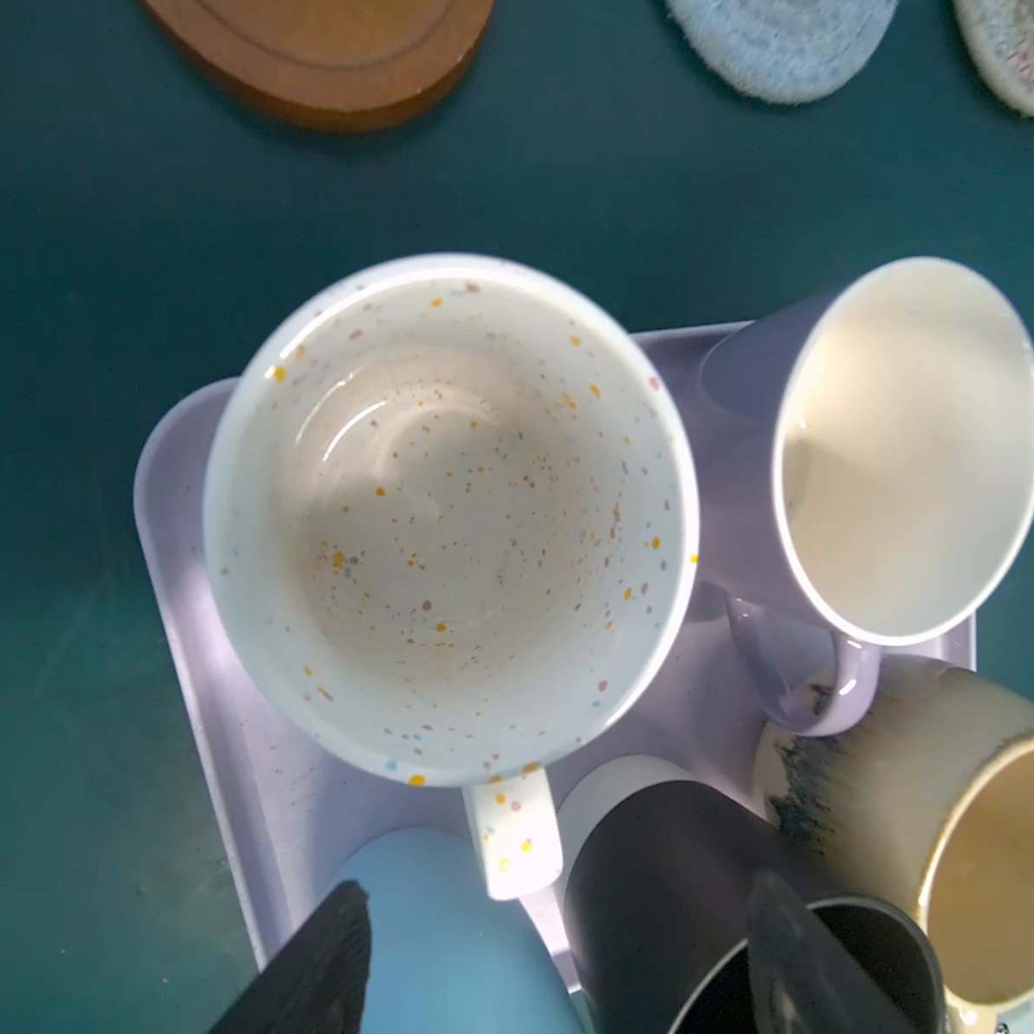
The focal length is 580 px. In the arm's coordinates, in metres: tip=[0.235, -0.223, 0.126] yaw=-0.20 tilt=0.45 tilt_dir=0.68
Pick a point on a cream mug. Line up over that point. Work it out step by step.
Cream mug: at (455, 497)
Going straight down, the gripper lands at: (506, 792)
Offset right in the image ≈ 0.000 m
Offset up in the image ≈ 0.057 m
Image right, in the arm's axes = (cos(yaw), sin(yaw)) = (cos(-0.20), sin(-0.20)) = (0.980, -0.199)
Image up, in the arm's axes = (-sin(yaw), cos(yaw)) = (0.199, 0.980)
Move = offset right · image right + offset up · image up = 0.000 · (0.980, -0.199) + 0.057 · (0.199, 0.980) = (0.011, 0.056) m
Goal = tip + move = (0.235, -0.223) + (0.011, 0.056) = (0.246, -0.167) m
Length of the move = √(0.011² + 0.056²) = 0.057 m
Lined up before moving (within 0.02 m)? 0.057 ≥ 0.02, so no
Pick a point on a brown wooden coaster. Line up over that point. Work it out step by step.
Brown wooden coaster: at (345, 66)
Going straight down, the gripper lands at: (506, 792)
Offset right in the image ≈ -0.029 m
Offset up in the image ≈ 0.172 m
Image right, in the arm's axes = (cos(yaw), sin(yaw)) = (cos(-0.20), sin(-0.20)) = (0.980, -0.199)
Image up, in the arm's axes = (-sin(yaw), cos(yaw)) = (0.199, 0.980)
Move = offset right · image right + offset up · image up = -0.029 · (0.980, -0.199) + 0.172 · (0.199, 0.980) = (0.006, 0.174) m
Goal = tip + move = (0.235, -0.223) + (0.006, 0.174) = (0.241, -0.049) m
Length of the move = √(0.006² + 0.174²) = 0.174 m
Lined up before moving (within 0.02 m)? 0.174 ≥ 0.02, so no
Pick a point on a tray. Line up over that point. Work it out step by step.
Tray: at (300, 809)
Going straight down, the gripper lands at: (506, 792)
Offset right in the image ≈ -0.052 m
Offset up in the image ≈ -0.039 m
Image right, in the arm's axes = (cos(yaw), sin(yaw)) = (cos(-0.20), sin(-0.20)) = (0.980, -0.199)
Image up, in the arm's axes = (-sin(yaw), cos(yaw)) = (0.199, 0.980)
Move = offset right · image right + offset up · image up = -0.052 · (0.980, -0.199) + (-0.039) · (0.199, 0.980) = (-0.059, -0.028) m
Goal = tip + move = (0.235, -0.223) + (-0.059, -0.028) = (0.176, -0.251) m
Length of the move = √((-0.059)² + (-0.028)²) = 0.065 m
Lined up before moving (within 0.02 m)? 0.065 ≥ 0.02, so no
